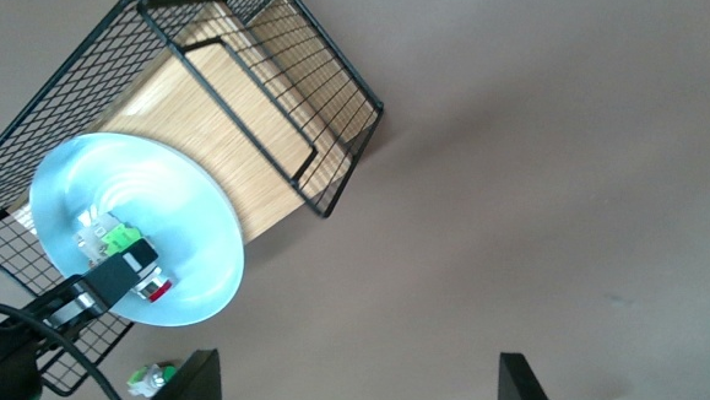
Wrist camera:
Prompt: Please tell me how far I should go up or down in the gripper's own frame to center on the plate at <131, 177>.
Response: Up: 0.046 meters.

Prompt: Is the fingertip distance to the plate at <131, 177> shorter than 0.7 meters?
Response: Yep.

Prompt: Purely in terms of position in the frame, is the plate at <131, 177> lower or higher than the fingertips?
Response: Higher.

